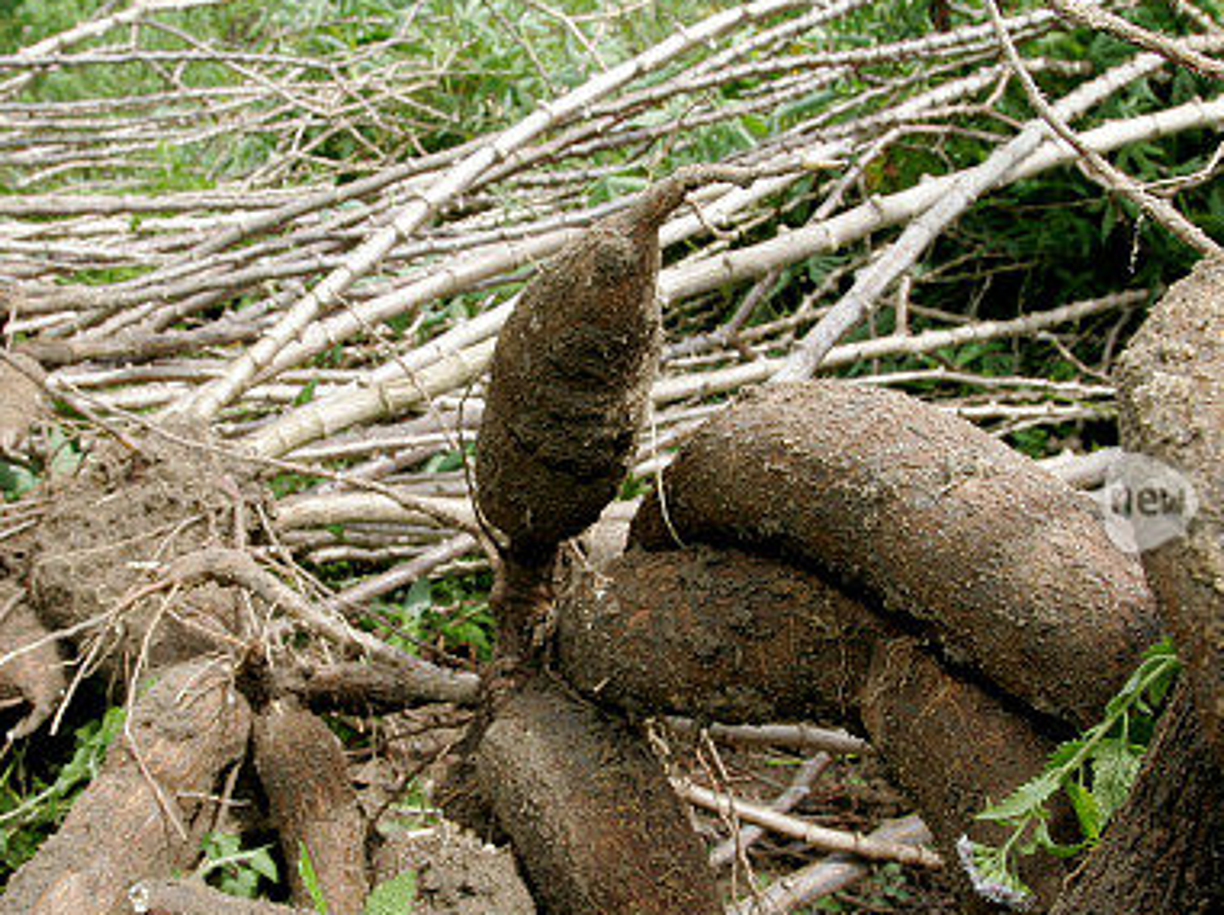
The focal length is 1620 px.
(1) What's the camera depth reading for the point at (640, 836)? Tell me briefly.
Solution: 74.7 cm or so.
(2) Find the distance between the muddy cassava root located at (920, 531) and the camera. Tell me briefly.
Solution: Somewhere near 64.3 cm.
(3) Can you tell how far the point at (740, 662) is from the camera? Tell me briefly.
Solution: The depth is 72.5 cm.
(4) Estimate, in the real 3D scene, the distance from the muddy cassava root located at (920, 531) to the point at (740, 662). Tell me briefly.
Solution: Just about 11.8 cm.
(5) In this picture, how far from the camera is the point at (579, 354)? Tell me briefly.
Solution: Somewhere near 68.9 cm.
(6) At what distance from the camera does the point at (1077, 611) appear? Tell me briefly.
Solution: Maybe 60.1 cm.
